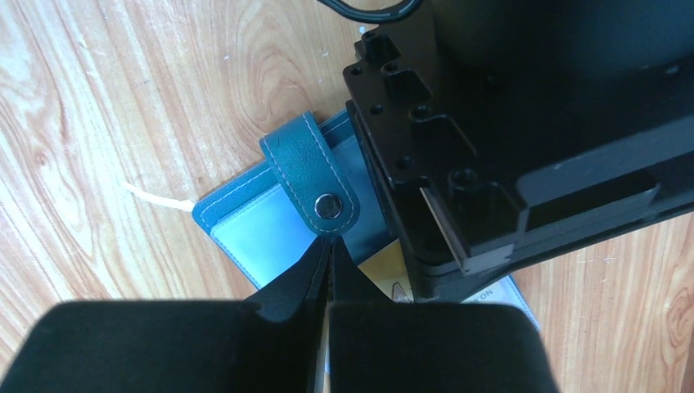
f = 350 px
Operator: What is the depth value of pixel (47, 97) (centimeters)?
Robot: Roughly 12.3 cm
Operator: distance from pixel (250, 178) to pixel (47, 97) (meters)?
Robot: Roughly 0.075 m
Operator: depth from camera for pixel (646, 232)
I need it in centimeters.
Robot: Roughly 17.9 cm
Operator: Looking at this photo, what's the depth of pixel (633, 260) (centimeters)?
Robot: Roughly 18.5 cm
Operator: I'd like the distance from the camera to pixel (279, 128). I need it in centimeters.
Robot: Roughly 12.5 cm
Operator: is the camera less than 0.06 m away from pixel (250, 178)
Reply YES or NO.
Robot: NO
